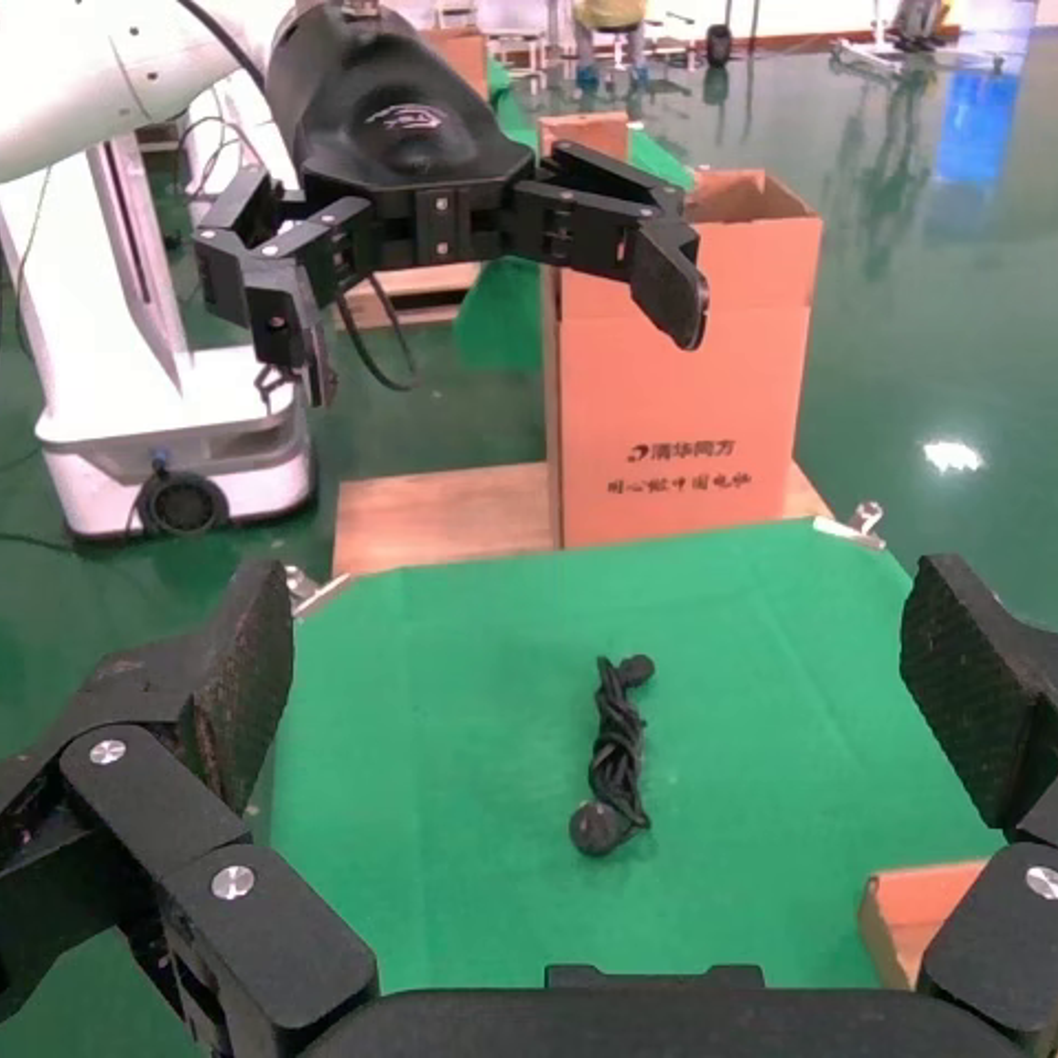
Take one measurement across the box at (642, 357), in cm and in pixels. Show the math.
True size ~ 41.0 cm
Edge pixels: (547, 361), (803, 352)
Size in pixels = sqrt((803 - 547)**2 + (361 - 352)**2) = 256 px
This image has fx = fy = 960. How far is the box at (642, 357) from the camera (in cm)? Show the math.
Distance = focal length * true size / size in pixels = 960 * 41.0 / 256 = 153.8 cm
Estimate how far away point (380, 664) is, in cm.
85.0
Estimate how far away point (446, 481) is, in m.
2.153
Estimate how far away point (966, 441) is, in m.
2.343
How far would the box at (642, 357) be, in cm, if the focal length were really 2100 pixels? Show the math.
Distance = focal length * true size / size in pixels = 2100 * 41.0 / 256 = 336.3 cm
